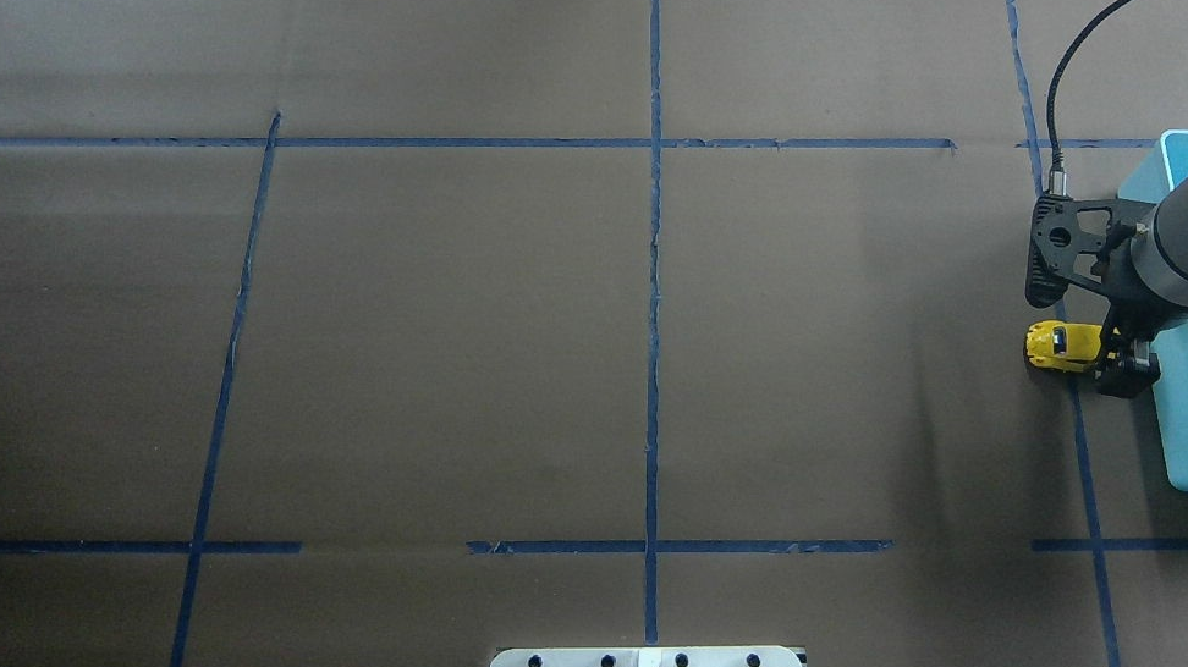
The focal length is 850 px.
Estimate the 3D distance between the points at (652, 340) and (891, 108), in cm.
36.1
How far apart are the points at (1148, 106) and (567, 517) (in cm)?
73.5
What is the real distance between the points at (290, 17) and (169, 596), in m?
0.593
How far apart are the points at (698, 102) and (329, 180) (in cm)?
39.2
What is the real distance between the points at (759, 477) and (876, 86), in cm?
43.6
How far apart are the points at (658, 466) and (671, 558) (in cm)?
8.1
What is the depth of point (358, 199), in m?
0.871
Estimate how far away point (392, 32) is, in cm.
94.0
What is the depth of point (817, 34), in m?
0.945
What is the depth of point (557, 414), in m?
0.797
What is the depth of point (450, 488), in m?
0.771
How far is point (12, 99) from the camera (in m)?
0.906
